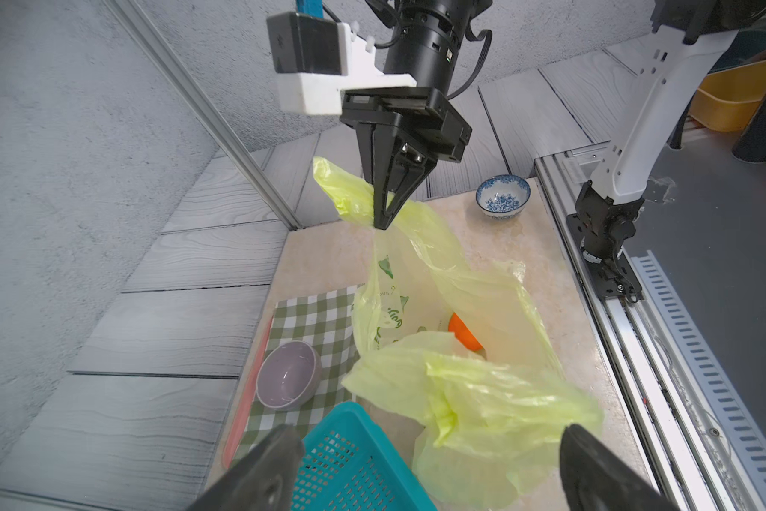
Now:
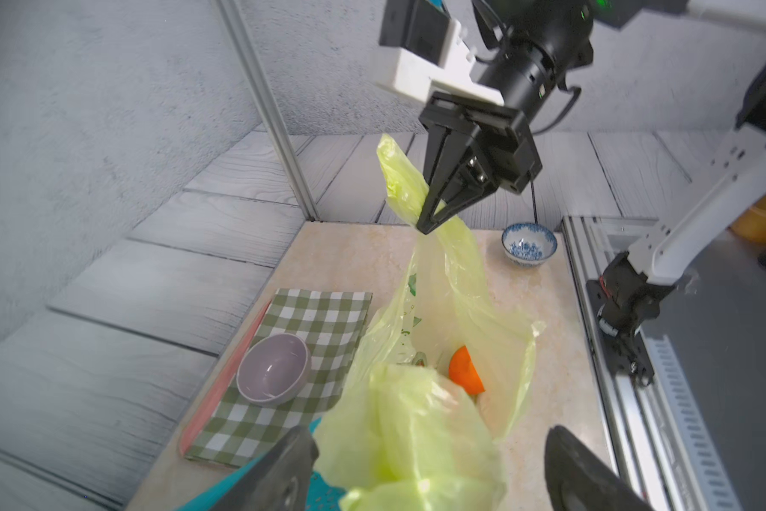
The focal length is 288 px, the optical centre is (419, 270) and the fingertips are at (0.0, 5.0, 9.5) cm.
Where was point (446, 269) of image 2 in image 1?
[417, 252]
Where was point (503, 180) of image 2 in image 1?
[439, 154]
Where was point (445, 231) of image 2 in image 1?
[403, 219]
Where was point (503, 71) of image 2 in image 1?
[406, 49]
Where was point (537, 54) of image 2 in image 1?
[432, 20]
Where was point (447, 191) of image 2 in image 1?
[391, 182]
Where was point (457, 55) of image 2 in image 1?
[357, 53]
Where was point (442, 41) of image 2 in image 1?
[337, 48]
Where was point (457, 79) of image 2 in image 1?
[364, 78]
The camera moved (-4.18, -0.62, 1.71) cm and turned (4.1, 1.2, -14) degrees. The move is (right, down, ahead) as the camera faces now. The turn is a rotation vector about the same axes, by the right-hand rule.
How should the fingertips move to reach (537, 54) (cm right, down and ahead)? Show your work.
Same point in image 1: (432, 20)
Lens distortion: small
Corrected for the turn = (432, 20) rotated by (-4.1, -1.2, 14) degrees = (480, 64)
Disparity in x = 480 − 537 = -57 px
Pixels from centre = 480 − 419 = 61 px
Depth = (focal length × move right − pixels from centre × move ahead) ÷ disparity = (288 × (-4.18) − 61 × 1.71) ÷ (-57) = (-1203.84 − 104.31) ÷ (-57) = -1308.15 ÷ (-57) = 23.0 cm
Right of the camera ≈ 9.4 cm
Down from the camera ≈ -16.2 cm
From the fingertips = (right, down, depth) − fingertips = (9.4, -16.2, 23.0) − (0.0, 5.0, 9.5) = (9.4, -21.2, 13.5) cm
Between the fingers? no
